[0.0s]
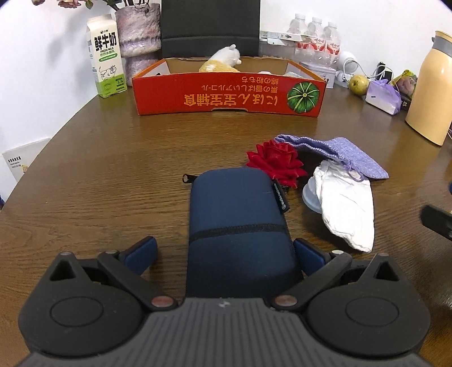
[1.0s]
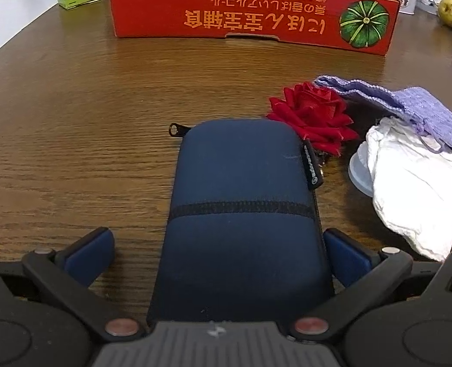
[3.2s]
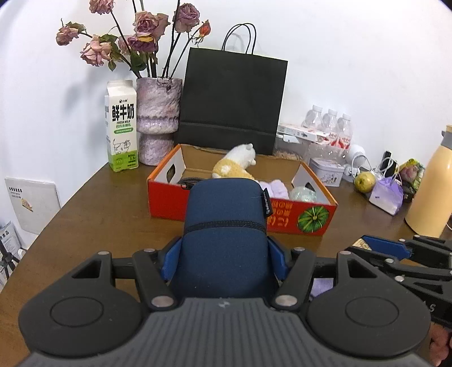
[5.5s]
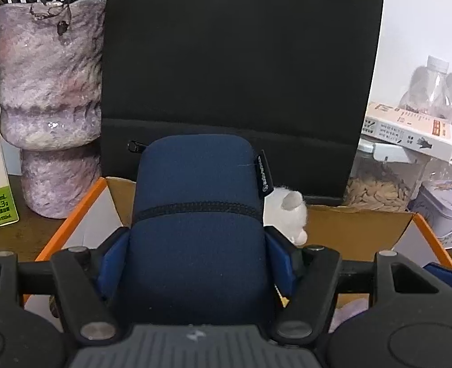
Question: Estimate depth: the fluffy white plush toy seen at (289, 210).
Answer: 26.2 centimetres.

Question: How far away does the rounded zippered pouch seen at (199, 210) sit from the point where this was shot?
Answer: 13.7 centimetres.

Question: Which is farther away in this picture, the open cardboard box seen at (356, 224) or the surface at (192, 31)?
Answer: The open cardboard box seen at (356, 224).

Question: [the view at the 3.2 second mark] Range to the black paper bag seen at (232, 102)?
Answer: 49.8 centimetres.

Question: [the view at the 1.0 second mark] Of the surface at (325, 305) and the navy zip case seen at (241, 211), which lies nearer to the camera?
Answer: The surface at (325, 305).

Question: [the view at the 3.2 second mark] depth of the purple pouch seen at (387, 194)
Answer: 47.3 centimetres.

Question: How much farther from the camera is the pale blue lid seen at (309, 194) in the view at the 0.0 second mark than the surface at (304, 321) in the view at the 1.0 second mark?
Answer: 11.2 centimetres.

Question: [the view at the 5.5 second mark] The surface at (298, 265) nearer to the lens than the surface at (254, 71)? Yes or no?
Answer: Yes.

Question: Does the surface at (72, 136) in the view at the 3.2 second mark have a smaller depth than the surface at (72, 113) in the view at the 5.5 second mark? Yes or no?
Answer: No.

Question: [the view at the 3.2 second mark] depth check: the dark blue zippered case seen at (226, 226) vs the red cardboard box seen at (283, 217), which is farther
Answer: The red cardboard box.

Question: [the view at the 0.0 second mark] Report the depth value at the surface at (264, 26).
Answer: 50.9 centimetres.

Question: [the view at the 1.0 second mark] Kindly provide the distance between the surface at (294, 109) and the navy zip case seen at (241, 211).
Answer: 9.2 centimetres.

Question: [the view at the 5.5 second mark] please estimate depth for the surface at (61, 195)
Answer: 33.8 centimetres.

